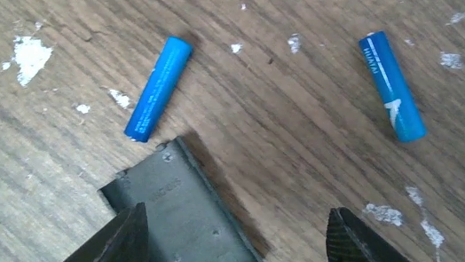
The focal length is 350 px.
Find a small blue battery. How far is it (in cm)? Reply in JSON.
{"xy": [404, 115], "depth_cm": 12.9}
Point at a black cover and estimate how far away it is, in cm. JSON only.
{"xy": [203, 258], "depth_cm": 14.1}
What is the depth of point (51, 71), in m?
0.15
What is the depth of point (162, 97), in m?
0.14
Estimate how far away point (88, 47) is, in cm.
14.5
